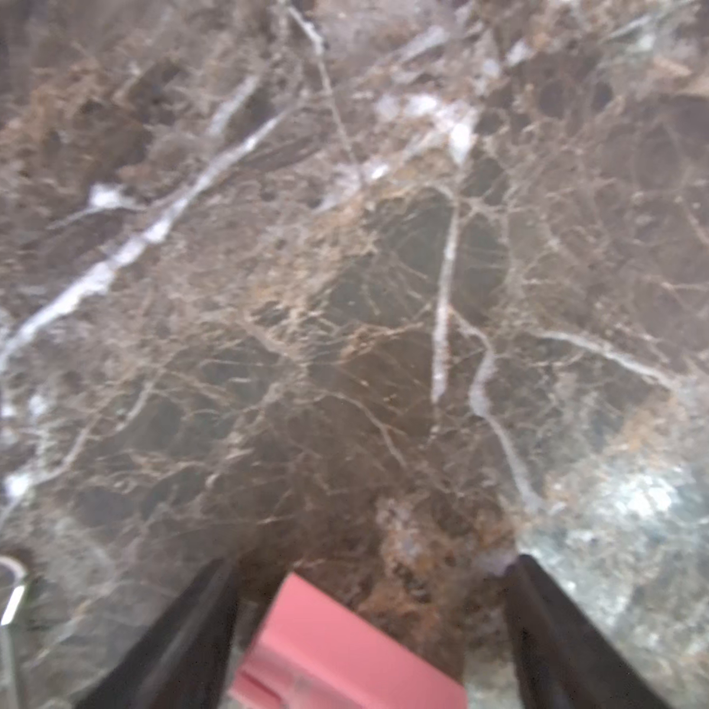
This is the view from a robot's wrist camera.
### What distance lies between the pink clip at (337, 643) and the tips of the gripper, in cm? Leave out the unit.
1.3

